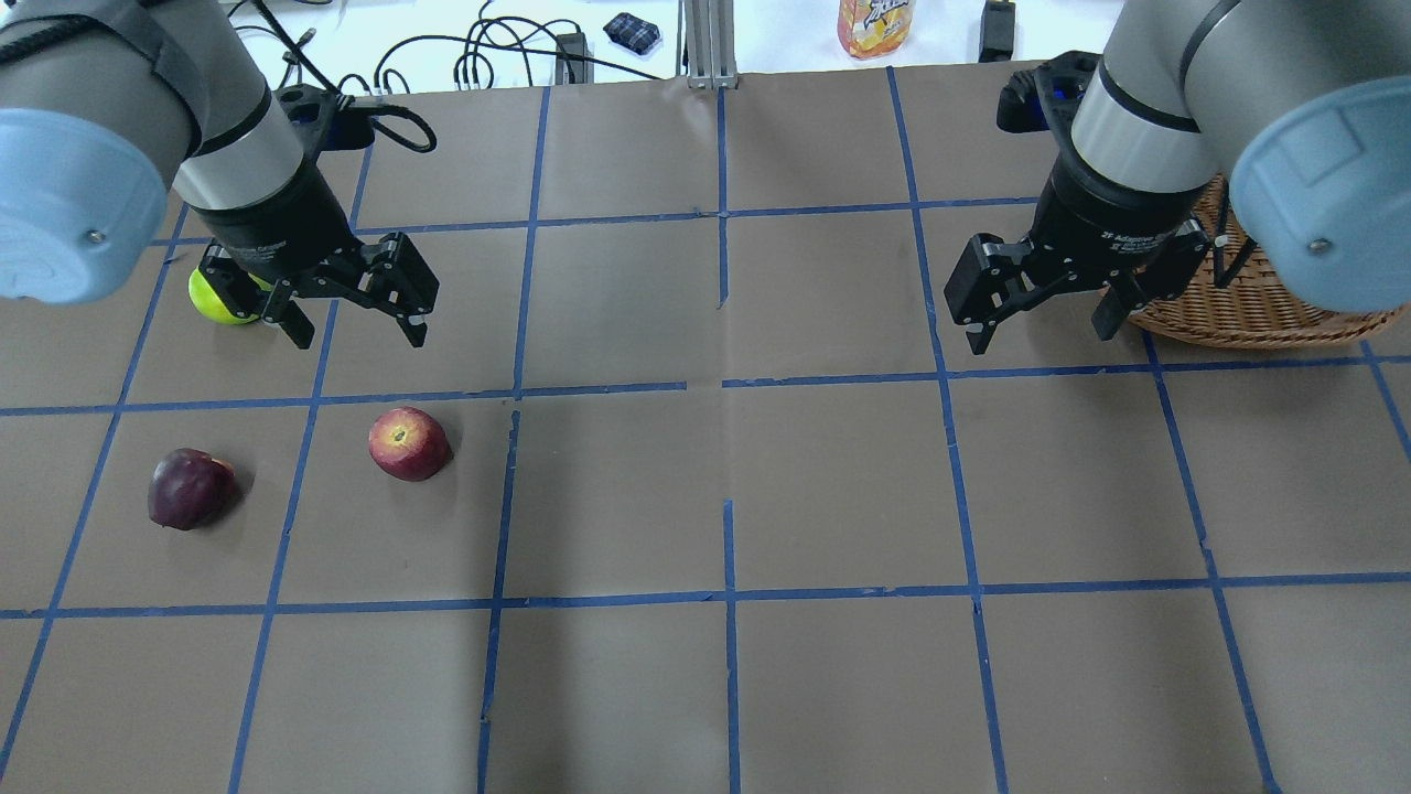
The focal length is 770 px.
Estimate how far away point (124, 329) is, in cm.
96.6
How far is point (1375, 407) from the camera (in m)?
0.83
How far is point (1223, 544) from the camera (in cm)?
78.0
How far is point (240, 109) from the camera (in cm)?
41.5
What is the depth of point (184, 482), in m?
0.80
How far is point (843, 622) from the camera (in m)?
0.77
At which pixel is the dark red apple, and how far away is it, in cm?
(187, 489), 79.8 cm
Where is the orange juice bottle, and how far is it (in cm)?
(864, 27), 114.3 cm
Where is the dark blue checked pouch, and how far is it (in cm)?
(636, 34), 120.8 cm
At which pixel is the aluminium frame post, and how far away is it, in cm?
(708, 24), 97.5 cm
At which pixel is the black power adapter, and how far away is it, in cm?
(995, 27), 115.8 cm
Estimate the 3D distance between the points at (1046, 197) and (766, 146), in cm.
64.4
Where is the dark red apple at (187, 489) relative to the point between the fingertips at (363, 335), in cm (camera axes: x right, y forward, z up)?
-26.4, 18.4, -14.4
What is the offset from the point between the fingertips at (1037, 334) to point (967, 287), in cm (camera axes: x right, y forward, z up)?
-7.5, -7.2, 2.4
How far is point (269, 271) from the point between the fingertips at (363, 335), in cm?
12.5
